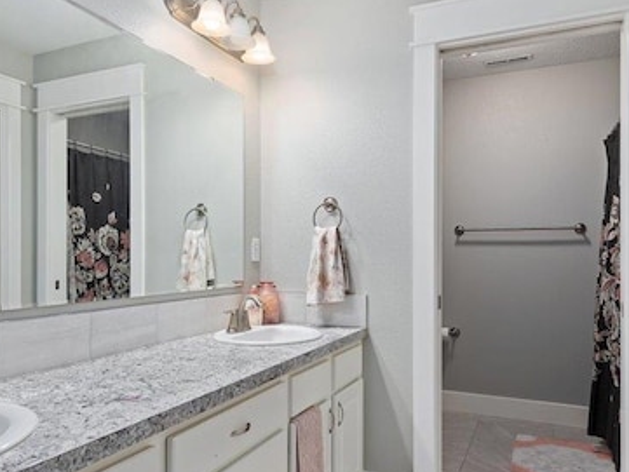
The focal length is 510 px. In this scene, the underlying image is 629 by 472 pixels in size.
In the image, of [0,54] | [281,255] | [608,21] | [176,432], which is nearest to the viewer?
[176,432]

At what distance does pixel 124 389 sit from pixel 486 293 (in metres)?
3.08

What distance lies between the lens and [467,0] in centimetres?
229

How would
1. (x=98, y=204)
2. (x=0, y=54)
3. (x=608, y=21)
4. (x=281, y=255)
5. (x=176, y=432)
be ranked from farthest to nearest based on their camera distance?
(x=281, y=255)
(x=608, y=21)
(x=98, y=204)
(x=0, y=54)
(x=176, y=432)

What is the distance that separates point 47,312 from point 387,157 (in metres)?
1.58

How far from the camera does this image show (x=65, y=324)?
1476 millimetres

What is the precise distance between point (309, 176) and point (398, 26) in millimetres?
787

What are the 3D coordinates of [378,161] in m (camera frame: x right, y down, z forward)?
(0.29, -0.34, 2.40)

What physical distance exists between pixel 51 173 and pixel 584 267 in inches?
131

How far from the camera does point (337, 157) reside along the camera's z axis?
2476 mm

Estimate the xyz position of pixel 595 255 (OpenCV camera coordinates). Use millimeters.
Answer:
(1865, 138, 3501)

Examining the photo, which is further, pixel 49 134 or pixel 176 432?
pixel 49 134

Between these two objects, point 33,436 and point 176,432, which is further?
point 176,432

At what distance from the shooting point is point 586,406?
341 centimetres

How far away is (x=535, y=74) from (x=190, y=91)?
8.54ft

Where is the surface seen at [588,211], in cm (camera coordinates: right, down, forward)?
(182, -15, 351)

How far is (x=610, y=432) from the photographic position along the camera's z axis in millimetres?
2818

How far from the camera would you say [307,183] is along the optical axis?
8.29 feet

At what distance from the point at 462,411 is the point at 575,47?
2558 mm

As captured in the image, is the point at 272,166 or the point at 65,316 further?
the point at 272,166

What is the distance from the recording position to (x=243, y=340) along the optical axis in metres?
2.05

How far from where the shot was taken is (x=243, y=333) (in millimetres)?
2139

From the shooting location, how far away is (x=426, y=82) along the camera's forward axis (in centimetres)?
233
